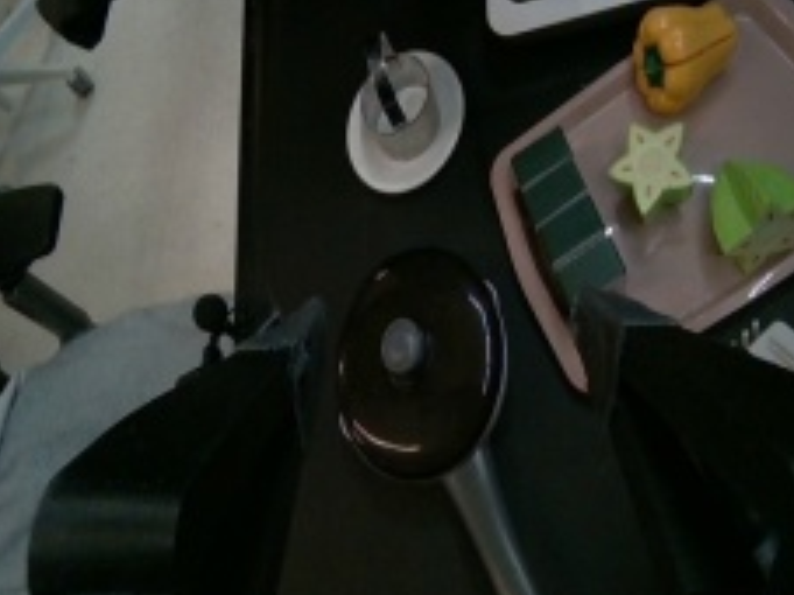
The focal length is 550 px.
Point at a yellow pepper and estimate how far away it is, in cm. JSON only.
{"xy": [683, 47], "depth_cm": 35.9}
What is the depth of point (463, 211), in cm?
42.0
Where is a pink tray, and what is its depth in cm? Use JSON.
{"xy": [732, 117], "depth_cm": 36.5}
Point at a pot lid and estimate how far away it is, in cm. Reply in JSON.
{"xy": [414, 362], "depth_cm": 32.7}
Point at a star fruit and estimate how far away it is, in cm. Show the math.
Position in the image: (652, 166)
Endpoints: (610, 175), (682, 165)
Apparent size = √((682 - 610)² + (175 - 165)²) = 73 px
Actual size ≈ 4.4 cm
Distance from the camera = focal length × actual size / apparent size = 550 × 4.4 / 73 = 33.2 cm
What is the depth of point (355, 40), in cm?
52.6
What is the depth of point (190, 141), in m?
1.559
